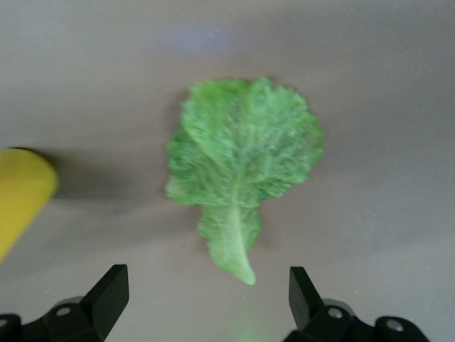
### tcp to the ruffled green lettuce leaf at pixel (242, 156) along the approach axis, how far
approximately 4.4cm

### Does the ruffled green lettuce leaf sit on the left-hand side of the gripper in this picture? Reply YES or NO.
NO

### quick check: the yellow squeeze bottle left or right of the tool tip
left

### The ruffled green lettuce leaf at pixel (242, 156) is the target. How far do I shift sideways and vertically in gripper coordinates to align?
right 2.1cm; up 6.6cm

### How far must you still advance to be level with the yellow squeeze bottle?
approximately 2.0cm

